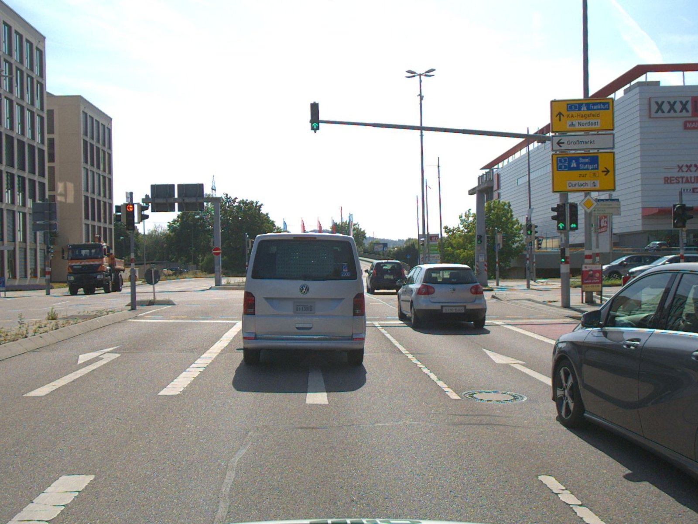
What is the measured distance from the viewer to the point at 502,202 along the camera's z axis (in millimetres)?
70432

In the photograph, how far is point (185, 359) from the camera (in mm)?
11181

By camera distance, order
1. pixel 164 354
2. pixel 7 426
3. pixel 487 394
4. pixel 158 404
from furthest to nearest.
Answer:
pixel 164 354
pixel 487 394
pixel 158 404
pixel 7 426

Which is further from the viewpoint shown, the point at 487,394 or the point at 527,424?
the point at 487,394

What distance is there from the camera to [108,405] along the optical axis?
7.46m

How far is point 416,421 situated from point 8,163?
71.4 metres

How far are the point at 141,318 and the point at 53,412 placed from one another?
465 inches

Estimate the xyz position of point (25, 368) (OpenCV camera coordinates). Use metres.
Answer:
(-4.65, 1.46, 10.01)

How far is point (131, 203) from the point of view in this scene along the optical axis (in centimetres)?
2187

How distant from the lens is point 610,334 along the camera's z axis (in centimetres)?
611

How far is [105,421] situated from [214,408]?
1.16m

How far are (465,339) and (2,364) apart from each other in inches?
333

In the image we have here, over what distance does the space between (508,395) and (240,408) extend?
3129mm

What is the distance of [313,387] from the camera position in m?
8.76

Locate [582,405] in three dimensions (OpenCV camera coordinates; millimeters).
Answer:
(2138, 1252, 6530)

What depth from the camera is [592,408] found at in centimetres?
627

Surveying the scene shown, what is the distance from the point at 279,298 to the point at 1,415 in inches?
152

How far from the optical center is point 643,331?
5.60 metres

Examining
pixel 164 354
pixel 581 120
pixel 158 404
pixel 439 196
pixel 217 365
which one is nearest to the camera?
pixel 158 404

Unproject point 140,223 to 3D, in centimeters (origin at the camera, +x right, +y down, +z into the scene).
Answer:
(-661, -115, 2210)

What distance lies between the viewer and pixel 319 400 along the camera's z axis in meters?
7.88

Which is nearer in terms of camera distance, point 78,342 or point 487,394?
point 487,394

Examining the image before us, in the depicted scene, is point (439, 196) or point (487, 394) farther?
point (439, 196)
